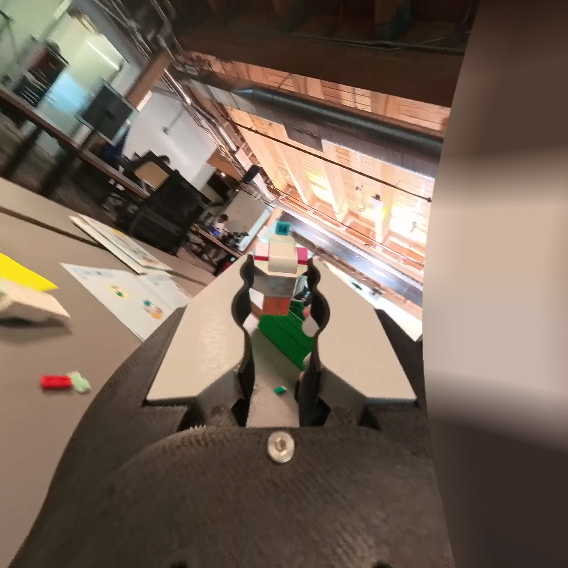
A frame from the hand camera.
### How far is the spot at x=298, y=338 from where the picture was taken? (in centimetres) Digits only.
60.6

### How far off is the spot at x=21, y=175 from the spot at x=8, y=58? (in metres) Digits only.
2.910

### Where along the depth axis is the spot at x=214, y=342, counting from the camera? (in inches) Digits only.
3.1

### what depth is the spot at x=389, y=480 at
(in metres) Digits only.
0.045

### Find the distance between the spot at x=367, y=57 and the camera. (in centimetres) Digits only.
227.3

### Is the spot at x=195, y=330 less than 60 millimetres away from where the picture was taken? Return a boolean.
False

